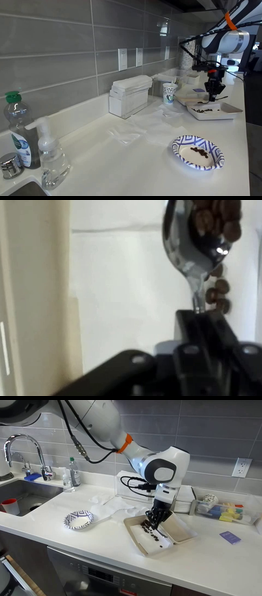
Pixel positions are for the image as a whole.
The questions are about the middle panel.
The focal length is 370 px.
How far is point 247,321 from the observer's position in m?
0.225

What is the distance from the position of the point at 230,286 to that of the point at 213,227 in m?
0.074

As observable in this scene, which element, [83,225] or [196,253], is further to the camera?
[83,225]

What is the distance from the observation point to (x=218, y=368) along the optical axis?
0.140m

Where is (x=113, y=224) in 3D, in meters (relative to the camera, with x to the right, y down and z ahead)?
(-0.011, -0.045, 0.225)

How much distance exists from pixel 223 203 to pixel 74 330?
5.40 inches

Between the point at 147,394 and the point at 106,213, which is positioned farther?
the point at 106,213

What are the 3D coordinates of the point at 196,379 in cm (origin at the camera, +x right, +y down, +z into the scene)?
(1.8, 2.3, 10.3)

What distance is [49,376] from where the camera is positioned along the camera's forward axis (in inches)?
10.37

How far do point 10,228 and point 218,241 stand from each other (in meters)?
0.113

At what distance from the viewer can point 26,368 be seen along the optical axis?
0.246m

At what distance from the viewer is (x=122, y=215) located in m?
0.222

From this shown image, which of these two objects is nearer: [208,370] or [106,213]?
[208,370]

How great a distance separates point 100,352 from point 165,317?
51mm

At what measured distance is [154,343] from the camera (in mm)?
244

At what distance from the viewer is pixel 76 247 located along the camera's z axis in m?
0.233

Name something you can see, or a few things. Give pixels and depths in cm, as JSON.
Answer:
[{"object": "metal spoon", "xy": [180, 245], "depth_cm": 16.4}]

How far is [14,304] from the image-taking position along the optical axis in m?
0.226
